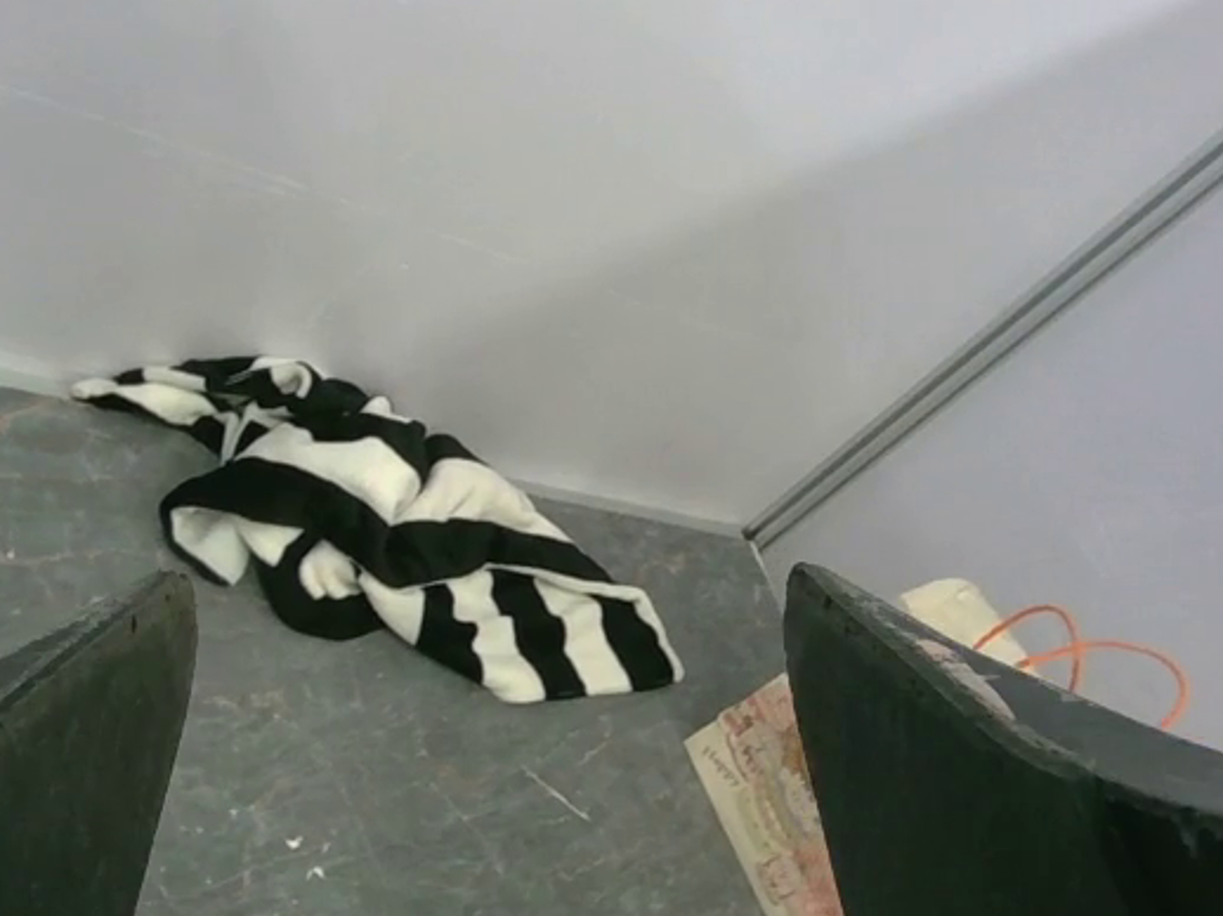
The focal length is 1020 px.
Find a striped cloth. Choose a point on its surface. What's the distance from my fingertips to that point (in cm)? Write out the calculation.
Where the fingertips would meet: pixel (484, 585), depth ≈ 14.9 cm
Striped cloth: pixel (388, 534), depth ≈ 82.8 cm
Forward = object depth - fingertip depth = 82.8 - 14.9 = 67.9 cm
Right of the fingertips ≈ -8.7 cm
Down from the fingertips ≈ 4.4 cm
Distance = √(forward² + right² + down²) = √(67.9² + (-8.7)² + 4.4²) = 68.6 cm
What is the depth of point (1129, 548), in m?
0.89
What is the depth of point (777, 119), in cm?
77.9
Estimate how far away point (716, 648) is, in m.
1.04
